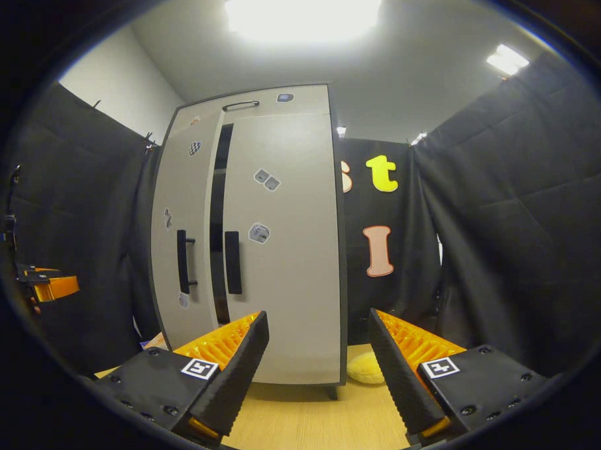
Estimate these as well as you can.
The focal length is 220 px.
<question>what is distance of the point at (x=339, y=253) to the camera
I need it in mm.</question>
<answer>I'd say 414 millimetres.</answer>
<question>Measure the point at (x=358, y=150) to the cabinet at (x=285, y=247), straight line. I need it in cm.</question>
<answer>108 centimetres or so.</answer>
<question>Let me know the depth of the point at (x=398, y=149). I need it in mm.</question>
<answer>Maybe 1239 millimetres.</answer>
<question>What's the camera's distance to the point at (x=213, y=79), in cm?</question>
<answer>I'd estimate 148 centimetres.</answer>
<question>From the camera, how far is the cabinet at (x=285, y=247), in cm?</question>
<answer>About 41 centimetres from the camera.</answer>
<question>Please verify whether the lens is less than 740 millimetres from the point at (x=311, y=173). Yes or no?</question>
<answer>yes</answer>
